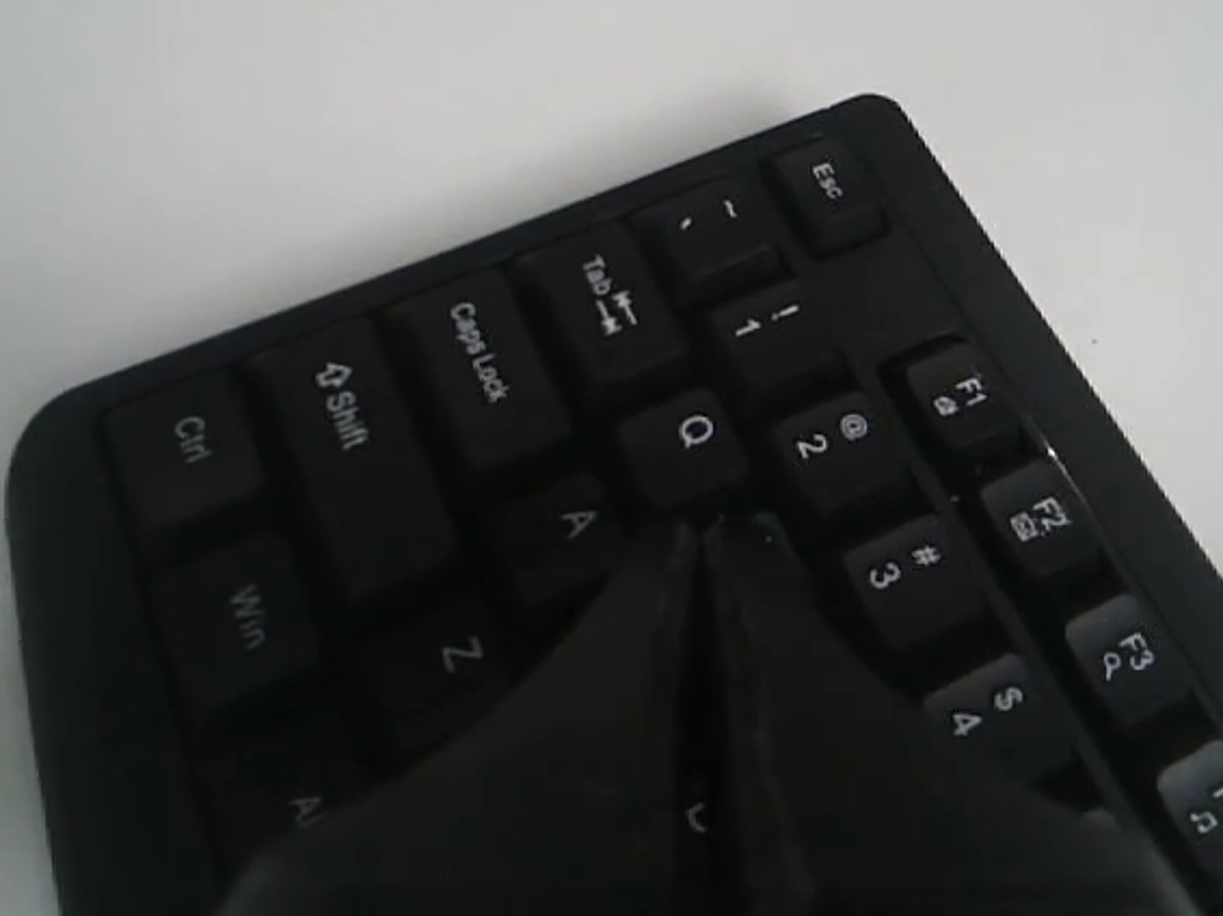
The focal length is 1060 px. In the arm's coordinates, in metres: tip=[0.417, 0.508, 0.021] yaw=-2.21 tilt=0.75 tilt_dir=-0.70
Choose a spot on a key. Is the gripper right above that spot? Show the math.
Key: pixel (580, 523)
Spot straight below the gripper: (680, 679)
Offset right in the picture ≈ -0.014 m
Offset up in the picture ≈ 0.017 m
Picture right, in the arm's axes = (cos(yaw), sin(yaw)) = (cos(-2.21), sin(-2.21)) = (-0.597, -0.803)
Picture up, in the arm's axes = (-sin(yaw), cos(yaw)) = (0.803, -0.597)
Move = offset right · picture right + offset up · picture up = -0.014 · (-0.597, -0.803) + 0.017 · (0.803, -0.597) = (0.022, 0.001) m
New position = tip + move = (0.417, 0.508) + (0.022, 0.001) = (0.439, 0.509) m
Distance to move = √(0.022² + 0.001²) = 0.022 m
Lined up (within 0.02 m)? 0.022 ≥ 0.02, so no
